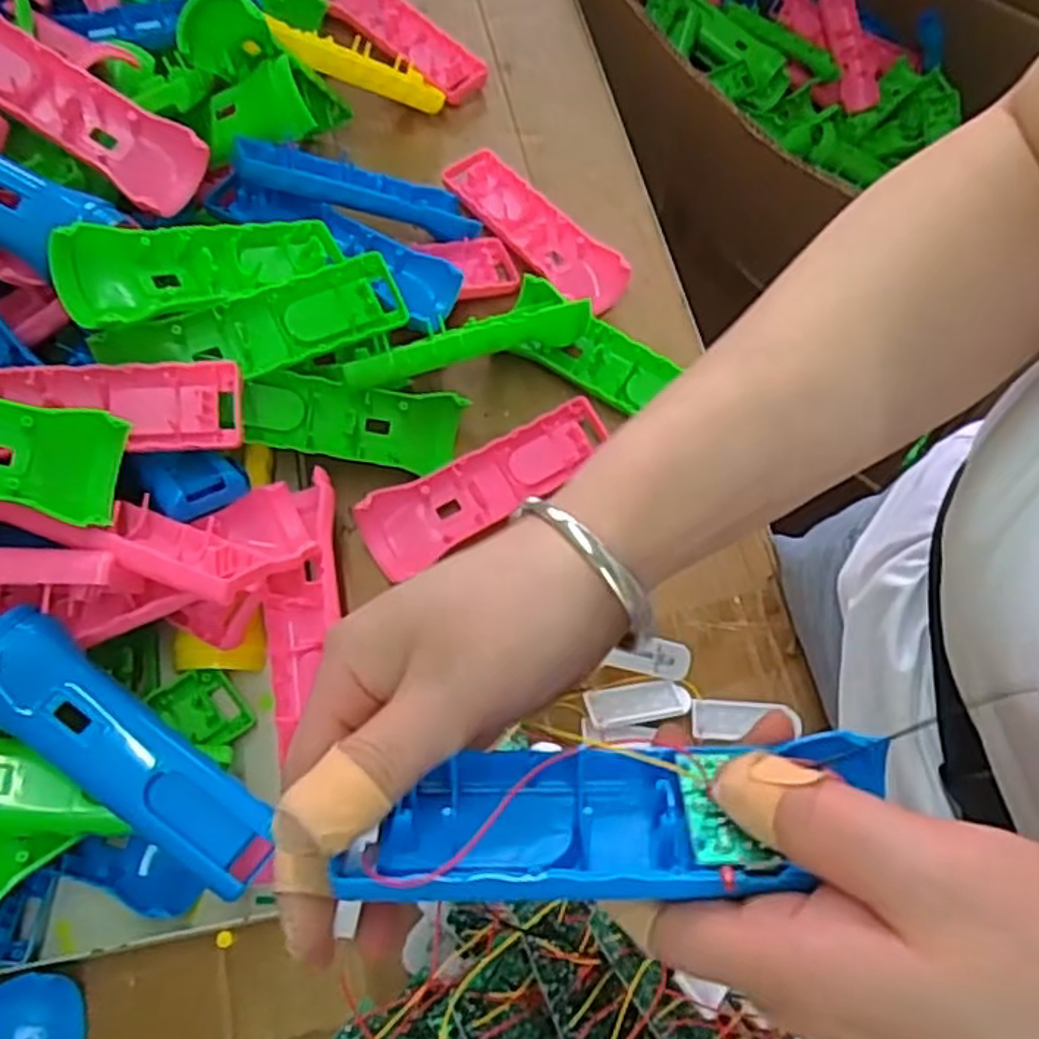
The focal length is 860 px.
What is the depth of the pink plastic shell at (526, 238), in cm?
58.4
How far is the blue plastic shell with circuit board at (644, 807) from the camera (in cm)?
23.4
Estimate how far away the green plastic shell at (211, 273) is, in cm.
44.3
